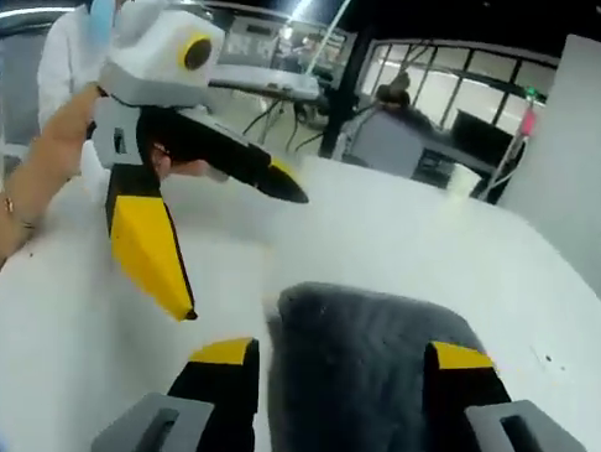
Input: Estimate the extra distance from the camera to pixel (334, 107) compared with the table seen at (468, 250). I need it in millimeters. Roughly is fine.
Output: approximately 168 mm
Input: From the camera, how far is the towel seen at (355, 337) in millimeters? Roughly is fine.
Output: approximately 180 mm
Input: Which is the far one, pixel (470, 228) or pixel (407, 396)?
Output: pixel (470, 228)
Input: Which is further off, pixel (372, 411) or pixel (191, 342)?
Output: pixel (191, 342)
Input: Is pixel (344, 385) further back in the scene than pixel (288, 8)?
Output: no
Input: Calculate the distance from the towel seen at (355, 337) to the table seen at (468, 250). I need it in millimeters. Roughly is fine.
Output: approximately 295 mm
